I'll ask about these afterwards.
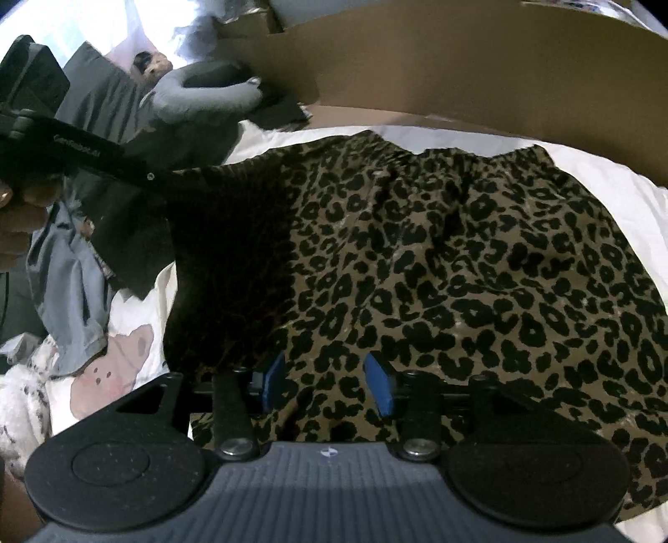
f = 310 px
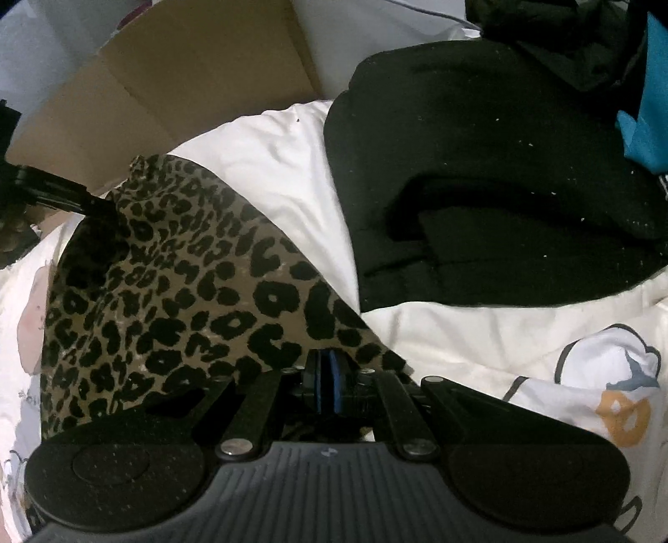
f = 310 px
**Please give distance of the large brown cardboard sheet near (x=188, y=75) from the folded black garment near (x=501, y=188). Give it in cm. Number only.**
37.2

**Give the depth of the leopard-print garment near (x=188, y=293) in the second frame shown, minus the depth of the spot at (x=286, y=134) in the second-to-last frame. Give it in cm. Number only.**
-33.4

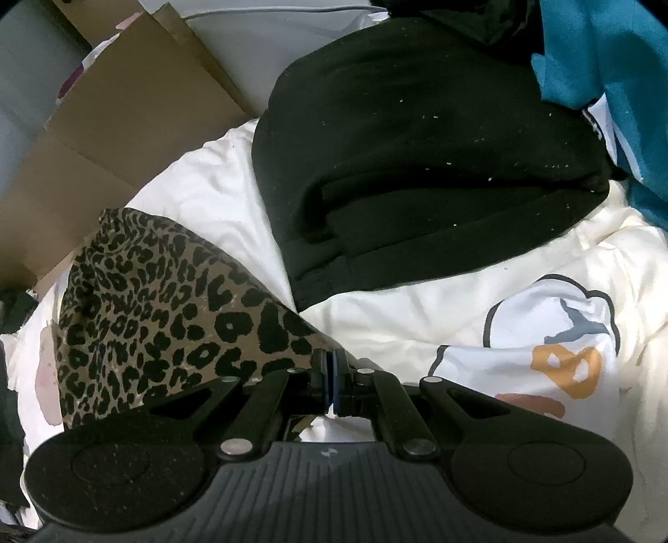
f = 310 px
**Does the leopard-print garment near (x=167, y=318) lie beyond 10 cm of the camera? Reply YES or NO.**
YES.

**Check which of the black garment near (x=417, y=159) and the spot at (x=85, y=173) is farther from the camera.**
spot at (x=85, y=173)

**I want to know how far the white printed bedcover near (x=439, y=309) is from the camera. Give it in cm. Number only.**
16.9

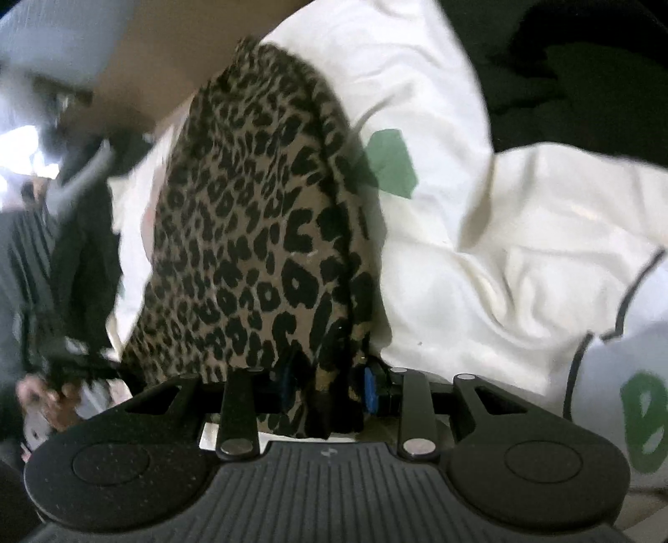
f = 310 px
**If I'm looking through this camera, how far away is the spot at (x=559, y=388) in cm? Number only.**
9.2

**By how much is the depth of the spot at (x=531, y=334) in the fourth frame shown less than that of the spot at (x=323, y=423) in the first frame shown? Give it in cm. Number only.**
11.5

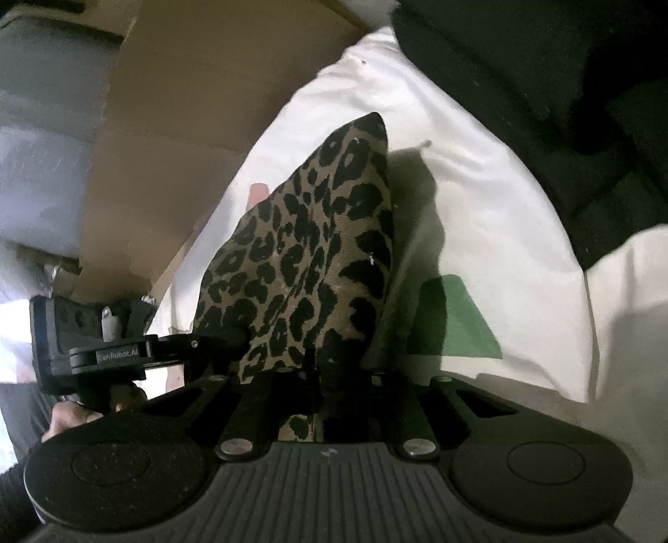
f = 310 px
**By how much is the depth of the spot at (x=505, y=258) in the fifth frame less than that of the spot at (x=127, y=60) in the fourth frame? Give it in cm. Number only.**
26.3

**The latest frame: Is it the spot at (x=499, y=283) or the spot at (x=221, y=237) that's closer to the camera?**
spot at (x=499, y=283)

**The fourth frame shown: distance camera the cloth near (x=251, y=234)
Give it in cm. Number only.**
21.5

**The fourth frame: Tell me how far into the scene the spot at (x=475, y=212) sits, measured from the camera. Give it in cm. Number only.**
13.4

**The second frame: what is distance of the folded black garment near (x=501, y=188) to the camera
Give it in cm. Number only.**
14.7

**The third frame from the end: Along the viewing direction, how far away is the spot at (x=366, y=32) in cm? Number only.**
25.4

